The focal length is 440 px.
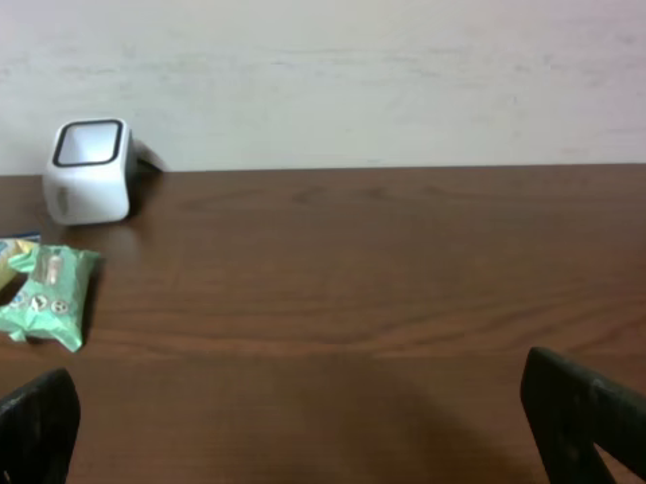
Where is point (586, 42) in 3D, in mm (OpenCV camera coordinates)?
(319, -244, 554)

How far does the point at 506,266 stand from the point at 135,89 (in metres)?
0.483

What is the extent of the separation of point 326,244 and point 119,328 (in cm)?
21.0

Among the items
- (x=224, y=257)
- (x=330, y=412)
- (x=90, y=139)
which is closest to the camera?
(x=330, y=412)

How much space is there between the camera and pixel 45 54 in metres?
0.512

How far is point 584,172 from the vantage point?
61.1cm

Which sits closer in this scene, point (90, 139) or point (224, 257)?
point (224, 257)

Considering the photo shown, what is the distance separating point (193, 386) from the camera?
0.291 m

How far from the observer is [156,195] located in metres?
0.538

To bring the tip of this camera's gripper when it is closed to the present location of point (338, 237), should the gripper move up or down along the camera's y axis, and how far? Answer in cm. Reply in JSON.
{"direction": "up", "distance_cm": 3.9}

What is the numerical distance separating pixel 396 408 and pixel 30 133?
586 millimetres

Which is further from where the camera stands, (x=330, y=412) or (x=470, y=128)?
(x=470, y=128)

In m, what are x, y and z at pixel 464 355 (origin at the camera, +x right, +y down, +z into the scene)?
(0.101, 0.082, 0.322)

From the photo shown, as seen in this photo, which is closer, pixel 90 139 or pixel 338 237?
pixel 338 237

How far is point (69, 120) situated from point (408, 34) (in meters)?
0.452

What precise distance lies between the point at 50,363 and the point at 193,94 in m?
0.376

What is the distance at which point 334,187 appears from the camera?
0.562 m

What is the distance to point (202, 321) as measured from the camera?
344 millimetres

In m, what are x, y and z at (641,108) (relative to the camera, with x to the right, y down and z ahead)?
(0.416, -0.176, 0.603)

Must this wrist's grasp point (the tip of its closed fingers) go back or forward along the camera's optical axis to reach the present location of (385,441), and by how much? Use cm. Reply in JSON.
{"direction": "forward", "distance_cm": 16.8}

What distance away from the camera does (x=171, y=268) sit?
0.407 meters

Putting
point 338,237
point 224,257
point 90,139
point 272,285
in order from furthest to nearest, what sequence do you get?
point 90,139, point 338,237, point 224,257, point 272,285

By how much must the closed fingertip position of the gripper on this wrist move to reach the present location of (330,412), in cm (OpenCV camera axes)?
(1.2, 7.3, 18.3)

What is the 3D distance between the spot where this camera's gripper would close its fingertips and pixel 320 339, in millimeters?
241

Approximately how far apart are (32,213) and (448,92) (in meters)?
0.539

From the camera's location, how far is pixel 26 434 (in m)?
0.069

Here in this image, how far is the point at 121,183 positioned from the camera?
458mm
